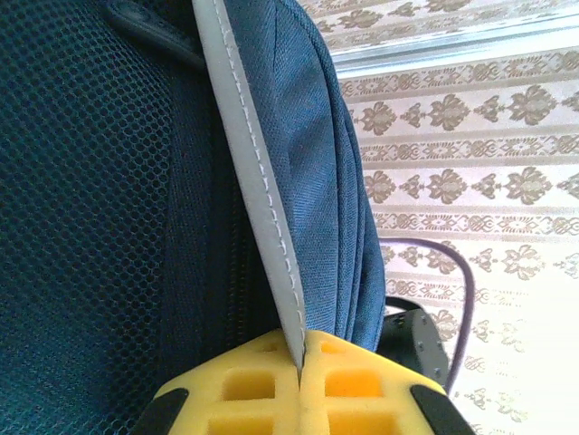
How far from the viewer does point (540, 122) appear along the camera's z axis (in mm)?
615

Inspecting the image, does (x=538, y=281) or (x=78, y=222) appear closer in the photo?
(x=78, y=222)

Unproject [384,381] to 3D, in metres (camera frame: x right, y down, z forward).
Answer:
(0.017, 0.030, 0.065)

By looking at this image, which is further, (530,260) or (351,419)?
(530,260)

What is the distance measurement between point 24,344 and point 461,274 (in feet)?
2.417

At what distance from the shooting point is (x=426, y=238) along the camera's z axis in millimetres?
713

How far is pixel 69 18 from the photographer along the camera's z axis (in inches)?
3.20

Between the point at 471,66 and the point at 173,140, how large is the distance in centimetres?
71.4

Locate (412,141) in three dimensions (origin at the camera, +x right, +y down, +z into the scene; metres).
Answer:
(0.240, -0.153, 0.707)

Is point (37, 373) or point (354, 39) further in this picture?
point (354, 39)

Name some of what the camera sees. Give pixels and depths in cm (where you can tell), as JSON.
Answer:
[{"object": "dark mesh panel", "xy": [81, 227]}, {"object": "student bag", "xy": [308, 136], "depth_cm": 12.0}]

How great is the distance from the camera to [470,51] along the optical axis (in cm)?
63.7

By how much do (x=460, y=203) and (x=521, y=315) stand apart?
239 mm

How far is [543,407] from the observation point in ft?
2.164

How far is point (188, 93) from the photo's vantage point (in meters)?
0.098

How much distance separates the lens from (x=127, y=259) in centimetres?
8.6

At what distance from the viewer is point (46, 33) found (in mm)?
77

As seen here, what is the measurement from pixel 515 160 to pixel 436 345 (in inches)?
19.97
